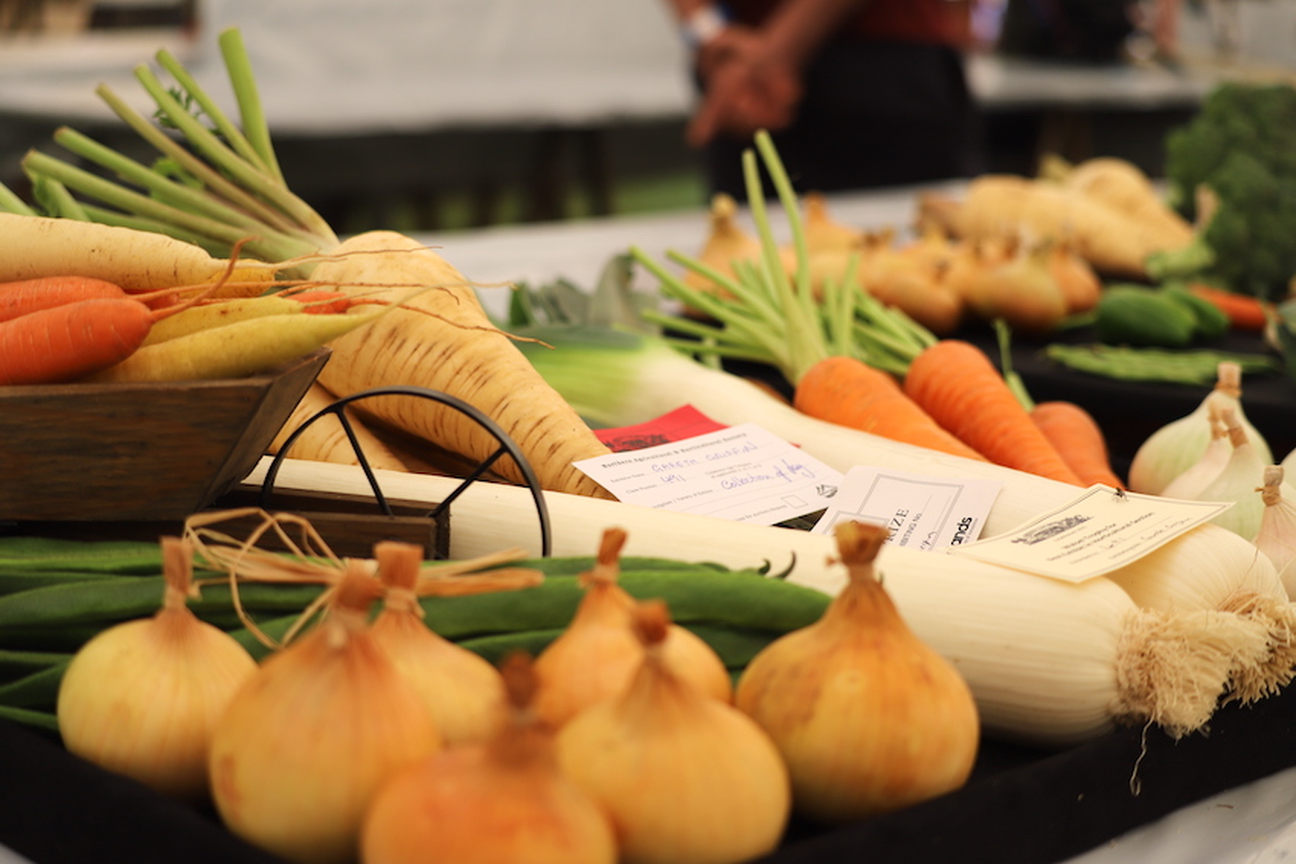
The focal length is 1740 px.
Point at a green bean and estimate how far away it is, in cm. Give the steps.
Position in the image: (667, 587)
Edges: (426, 611), (825, 596)
Size in the image = sqrt((825 - 426)^2 + (611 - 596)^2) = 399 px
True size ≈ 14.5 cm
Distance = focal length * true size / size in the image = 1740 * 14.5 / 399 = 63.2 cm
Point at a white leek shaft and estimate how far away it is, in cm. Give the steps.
Position in the image: (939, 598)
Edges: (291, 460), (1267, 659)
Size in the image = sqrt((1267 - 291)^2 + (659 - 460)^2) = 996 px
True size ≈ 37.3 cm
Distance = focal length * true size / size in the image = 1740 * 37.3 / 996 = 65.2 cm
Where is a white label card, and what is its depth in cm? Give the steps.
Position in the image: (1093, 532)
Edges: (953, 550), (1231, 505)
Size in the image = sqrt((1231 - 953)^2 + (550 - 505)^2) = 282 px
True size ≈ 11.3 cm
Distance = focal length * true size / size in the image = 1740 * 11.3 / 282 = 69.7 cm
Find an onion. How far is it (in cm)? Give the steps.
Position in the image: (862, 700)
Edges: (837, 526), (889, 809)
Size in the image = sqrt((889 - 837)^2 + (809 - 526)^2) = 288 px
True size ≈ 9.4 cm
Distance = focal length * true size / size in the image = 1740 * 9.4 / 288 = 56.8 cm
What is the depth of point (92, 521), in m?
0.690
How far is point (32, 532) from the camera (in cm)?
69.2
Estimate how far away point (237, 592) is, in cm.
62.2
